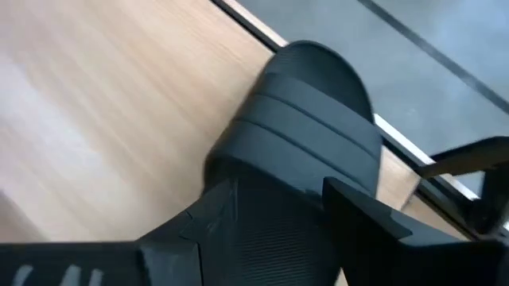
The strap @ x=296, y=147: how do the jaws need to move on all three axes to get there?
I'd say 0.010 meters to the right, 0.003 meters up and 0.038 meters forward.
